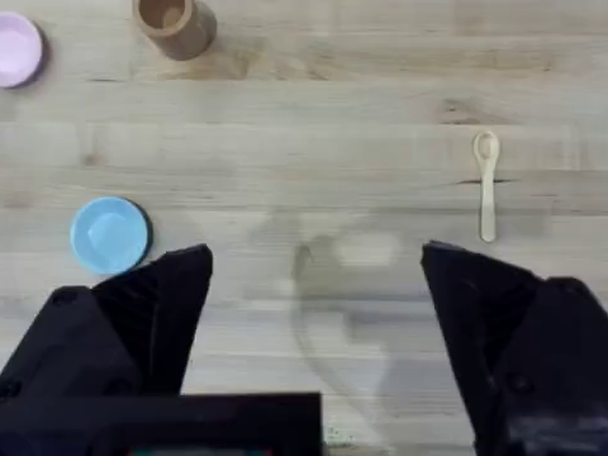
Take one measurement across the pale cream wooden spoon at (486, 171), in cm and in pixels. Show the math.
Physical span ≈ 11.0 cm
Endpoints: (486, 132), (486, 241)
Apparent span = 241 − 132 = 109 px
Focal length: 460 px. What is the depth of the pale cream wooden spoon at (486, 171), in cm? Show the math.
Depth = focal length × physical span ÷ apparent span = 460 × 11.0 ÷ 109 = 46.4 cm
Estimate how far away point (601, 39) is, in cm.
46.9
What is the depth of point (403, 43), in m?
0.48
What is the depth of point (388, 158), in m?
0.47
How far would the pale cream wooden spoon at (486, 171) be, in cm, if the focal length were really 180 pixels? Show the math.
Depth = focal length × physical span ÷ apparent span = 180 × 11.0 ÷ 109 = 18.2 cm
